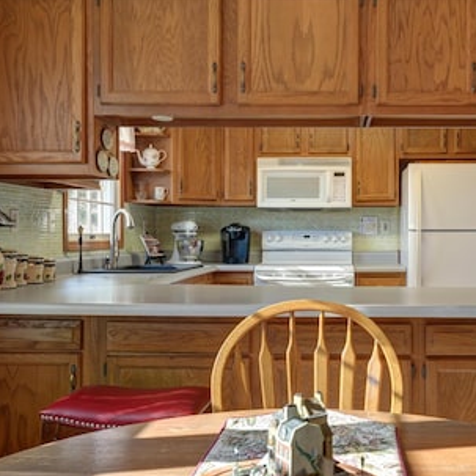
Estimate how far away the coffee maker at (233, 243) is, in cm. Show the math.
Opposite edges: (235, 222), (235, 264)
Actual span ≈ 34.6 cm
Span in the image = 264 − 222 = 42 px
Focal length ≈ 610 px
Distance = focal length × actual span / span in the image = 610 × 34.6 / 42 = 502.5 cm
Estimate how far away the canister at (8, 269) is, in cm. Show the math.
Opposite edges: (9, 250), (8, 288)
Actual span ≈ 16.6 cm
Span in the image = √((9 − 8)² + (288 − 250)²) = 38 px
Distance = focal length × actual span / span in the image = 610 × 16.6 / 38 = 266.5 cm
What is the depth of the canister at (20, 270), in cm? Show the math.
Opposite edges: (21, 253), (20, 286)
Actual span ≈ 14.8 cm
Span in the image = √((21 − 20)² + (286 − 253)²) = 33 px
Distance = focal length × actual span / span in the image = 610 × 14.8 / 33 = 273.6 cm
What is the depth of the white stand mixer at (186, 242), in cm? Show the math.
Opposite edges: (186, 220), (186, 265)
Actual span ≈ 37.3 cm
Span in the image = 265 − 220 = 45 px
Distance = focal length × actual span / span in the image = 610 × 37.3 / 45 = 505.6 cm
